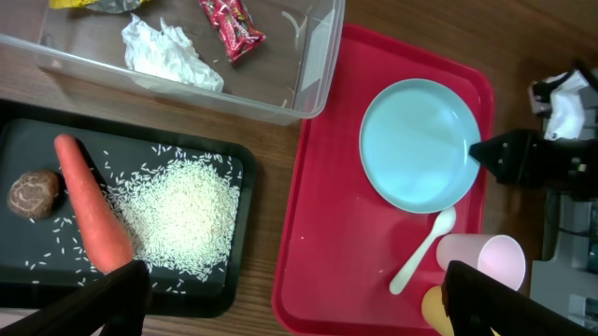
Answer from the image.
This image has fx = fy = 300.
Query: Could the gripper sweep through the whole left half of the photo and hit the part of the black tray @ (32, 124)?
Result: yes
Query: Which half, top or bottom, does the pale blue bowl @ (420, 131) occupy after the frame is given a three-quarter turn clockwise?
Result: top
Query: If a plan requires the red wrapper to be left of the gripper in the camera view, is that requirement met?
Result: yes
